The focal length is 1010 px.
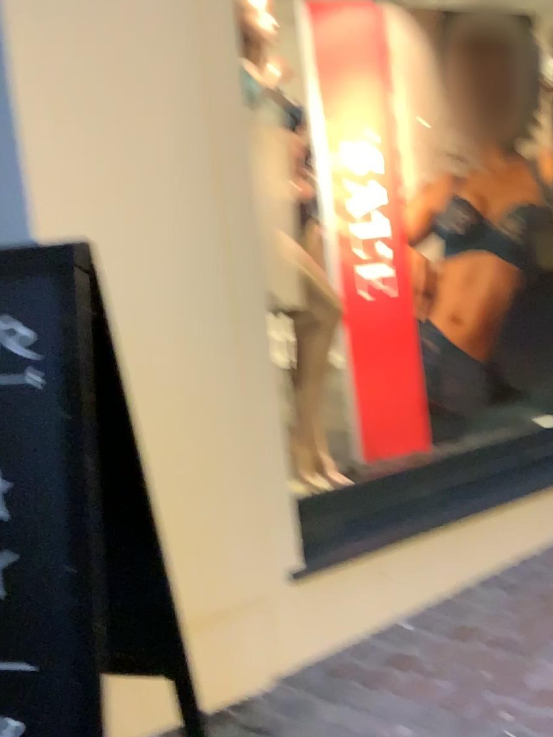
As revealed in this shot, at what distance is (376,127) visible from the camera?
404 cm

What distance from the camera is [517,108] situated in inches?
178

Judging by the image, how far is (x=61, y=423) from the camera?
5.78ft

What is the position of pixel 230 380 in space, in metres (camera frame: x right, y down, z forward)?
(-0.12, 0.03, 2.63)

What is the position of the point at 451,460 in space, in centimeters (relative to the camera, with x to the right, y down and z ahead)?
(59, 31, 343)

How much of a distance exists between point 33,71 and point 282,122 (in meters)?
1.45

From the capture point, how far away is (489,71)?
444 cm

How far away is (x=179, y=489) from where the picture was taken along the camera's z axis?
2522 millimetres

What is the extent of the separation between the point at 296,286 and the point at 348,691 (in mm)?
1406

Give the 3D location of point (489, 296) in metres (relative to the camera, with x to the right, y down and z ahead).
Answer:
(0.92, -0.31, 4.42)

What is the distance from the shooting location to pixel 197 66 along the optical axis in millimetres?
2559

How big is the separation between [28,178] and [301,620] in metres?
1.40

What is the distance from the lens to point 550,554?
3.38 meters

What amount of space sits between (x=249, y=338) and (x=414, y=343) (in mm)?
1625

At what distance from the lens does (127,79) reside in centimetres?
242

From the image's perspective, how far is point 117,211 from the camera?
241 cm

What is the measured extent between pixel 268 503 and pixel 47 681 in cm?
106

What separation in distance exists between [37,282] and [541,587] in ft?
6.56
